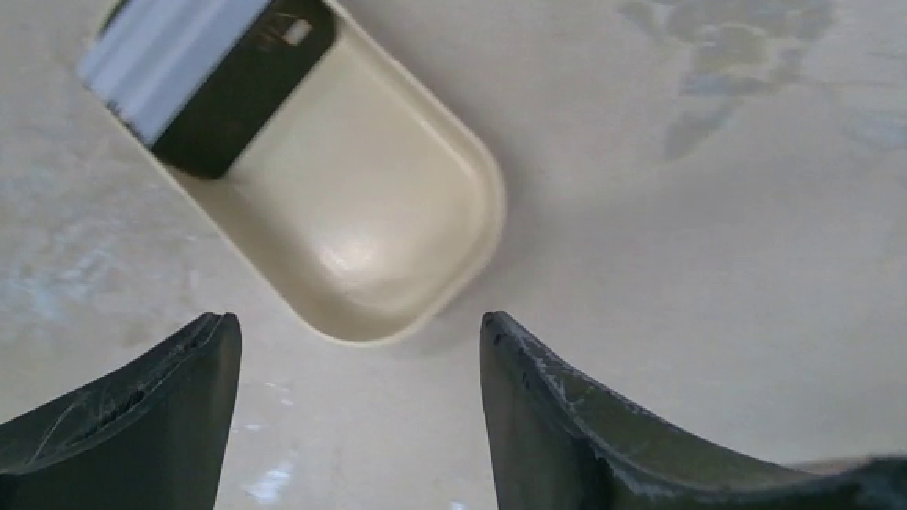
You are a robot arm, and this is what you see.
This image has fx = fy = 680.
Robot, is the tan tray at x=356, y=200 under 3 in from your finger tips? Answer: no
